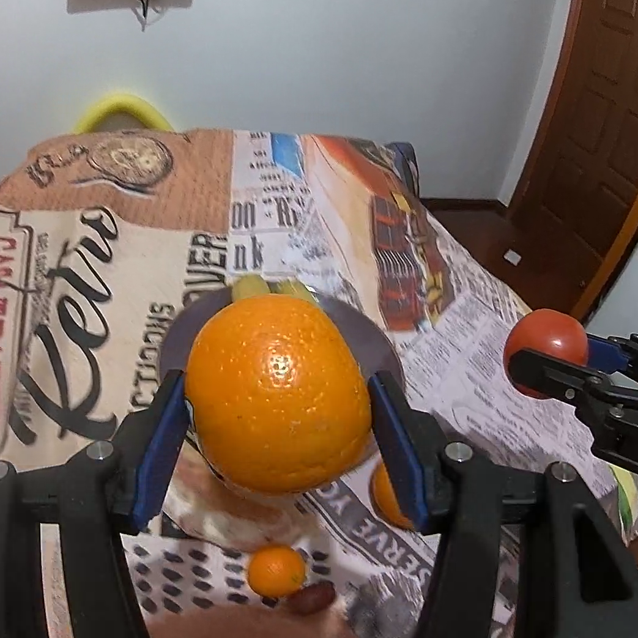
[request] With one ping from a sonar on the camera, would it pick up the echo off the tomato @ (550, 332) before the one off the orange @ (275, 388)?
[reply] no
[request] Suppose someone rolled the tomato @ (550, 332) directly at the orange @ (275, 388). Would it head toward the right or left of the photo?
[reply] left
[request] An arrow drawn on the photo from the tomato @ (550, 332) to the orange @ (275, 388) points which way horizontally, right or left?
[reply] left
[request] To touch the tomato @ (550, 332), would the camera have to travel farther than the orange @ (275, 388) is from it?
[reply] yes
